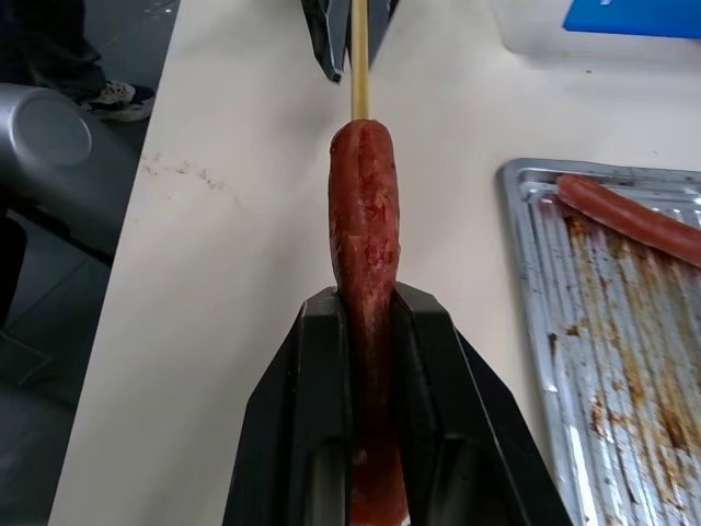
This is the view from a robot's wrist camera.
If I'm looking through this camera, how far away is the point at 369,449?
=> Roughly 78 millimetres.
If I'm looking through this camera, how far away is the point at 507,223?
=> Roughly 228 millimetres.
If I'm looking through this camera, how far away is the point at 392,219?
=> Roughly 88 millimetres.
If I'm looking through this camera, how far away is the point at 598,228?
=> Roughly 227 millimetres.
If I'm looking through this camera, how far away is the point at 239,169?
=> Roughly 219 millimetres.
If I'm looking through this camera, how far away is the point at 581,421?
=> Roughly 186 millimetres.
